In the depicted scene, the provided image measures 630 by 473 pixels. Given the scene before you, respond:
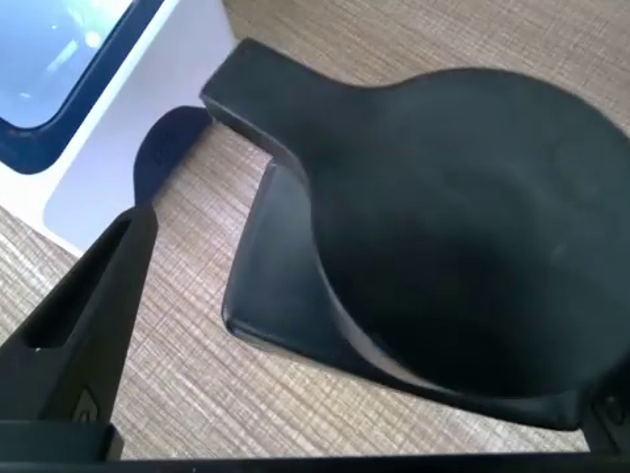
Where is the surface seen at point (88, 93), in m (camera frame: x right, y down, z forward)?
(-0.072, -0.045, 0.131)

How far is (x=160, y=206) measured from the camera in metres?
0.185

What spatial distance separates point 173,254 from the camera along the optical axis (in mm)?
180

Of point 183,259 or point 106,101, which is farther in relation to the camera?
point 183,259

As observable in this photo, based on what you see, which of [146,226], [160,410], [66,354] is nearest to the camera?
[66,354]

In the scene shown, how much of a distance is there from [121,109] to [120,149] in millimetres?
15

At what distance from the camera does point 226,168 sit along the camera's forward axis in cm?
18.7

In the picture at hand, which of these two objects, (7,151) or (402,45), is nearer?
(7,151)

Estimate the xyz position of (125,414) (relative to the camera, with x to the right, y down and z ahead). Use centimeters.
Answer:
(-7.4, 6.9, 16.2)

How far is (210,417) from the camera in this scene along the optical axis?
16.3 cm

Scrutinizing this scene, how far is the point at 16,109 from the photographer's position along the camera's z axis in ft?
0.440

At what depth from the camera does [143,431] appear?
0.161 metres

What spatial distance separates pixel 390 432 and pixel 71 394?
12.2 cm

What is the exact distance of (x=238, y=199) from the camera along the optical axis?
18.5cm

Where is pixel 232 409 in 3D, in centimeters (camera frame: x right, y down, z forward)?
(-3.2, 6.7, 16.4)

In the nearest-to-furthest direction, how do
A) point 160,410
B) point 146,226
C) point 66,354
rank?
point 66,354 < point 146,226 < point 160,410

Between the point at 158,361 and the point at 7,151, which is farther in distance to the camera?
the point at 158,361

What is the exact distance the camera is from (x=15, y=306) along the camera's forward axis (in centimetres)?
17.7

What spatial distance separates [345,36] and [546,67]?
0.089m

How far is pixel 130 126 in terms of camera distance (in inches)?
5.72

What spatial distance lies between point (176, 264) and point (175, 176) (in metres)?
0.040

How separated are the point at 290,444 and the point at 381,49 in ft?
0.567

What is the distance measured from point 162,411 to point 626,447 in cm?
14.6
